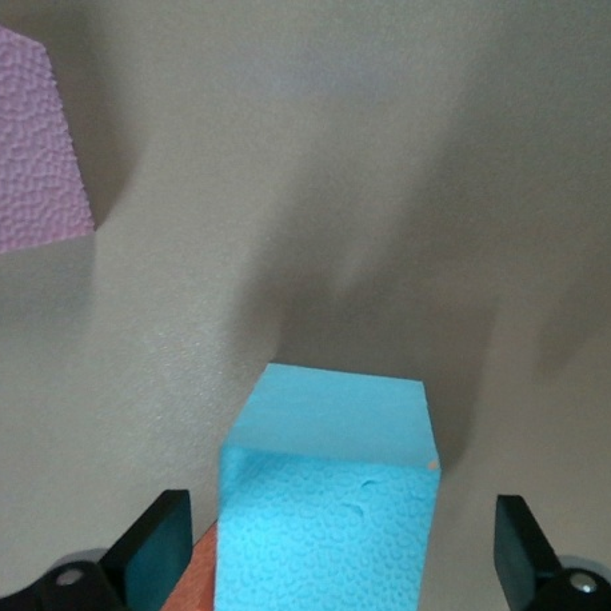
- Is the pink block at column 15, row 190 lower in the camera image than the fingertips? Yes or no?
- No.
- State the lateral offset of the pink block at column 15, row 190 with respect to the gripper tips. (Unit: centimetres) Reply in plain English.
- In the left-right direction, the pink block at column 15, row 190 is displaced from the claw by 9.0 cm to the left.
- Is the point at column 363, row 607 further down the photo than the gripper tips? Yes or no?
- Yes.
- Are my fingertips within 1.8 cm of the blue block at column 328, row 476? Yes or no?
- No
